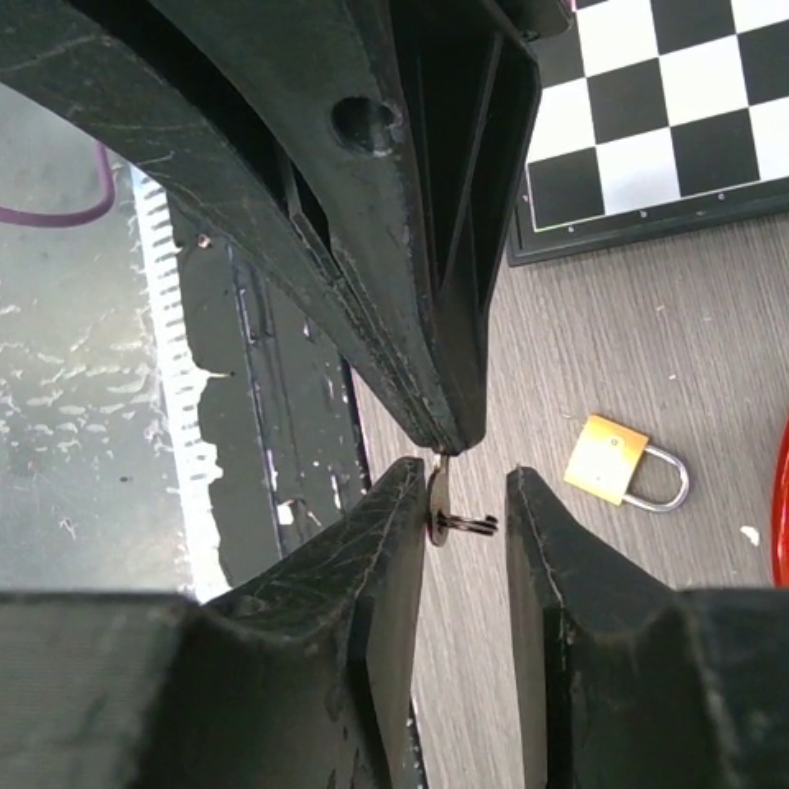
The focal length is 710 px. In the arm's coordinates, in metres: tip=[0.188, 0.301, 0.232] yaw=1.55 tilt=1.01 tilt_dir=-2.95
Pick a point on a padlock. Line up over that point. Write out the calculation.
Padlock: at (610, 447)
Spot straight below the gripper: (607, 468)
Gap right in the picture: about 0.002 m
Gap up in the picture: about 0.010 m
Picture right, in the arm's axes = (cos(yaw), sin(yaw)) = (cos(1.55), sin(1.55)) = (0.021, 1.000)
Picture up, in the arm's axes = (-sin(yaw), cos(yaw)) = (-1.000, 0.021)
Move = gap right * picture right + gap up * picture up = 0.002 * (0.021, 1.000) + 0.010 * (-1.000, 0.021) = (-0.010, 0.002) m
Goal = tip + move = (0.188, 0.301) + (-0.010, 0.002) = (0.178, 0.303) m
Length of the move = sqrt((-0.010)^2 + 0.002^2) = 0.010 m
Lined up before moving (within 0.02 m)? 0.010 < 0.02, so yes
